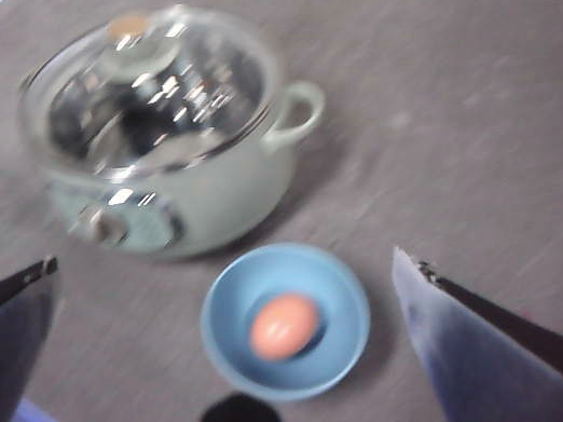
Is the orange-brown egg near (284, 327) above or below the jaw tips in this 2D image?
below
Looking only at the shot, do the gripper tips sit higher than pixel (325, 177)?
no
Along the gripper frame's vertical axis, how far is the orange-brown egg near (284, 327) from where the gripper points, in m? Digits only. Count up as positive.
-0.170
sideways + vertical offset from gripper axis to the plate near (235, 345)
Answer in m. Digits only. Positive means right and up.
(+0.003, -0.191)
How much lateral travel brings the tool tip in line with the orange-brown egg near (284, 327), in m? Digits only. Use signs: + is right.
+0.040
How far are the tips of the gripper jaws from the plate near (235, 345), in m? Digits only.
0.272
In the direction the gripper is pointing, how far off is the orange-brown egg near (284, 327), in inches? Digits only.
7.5
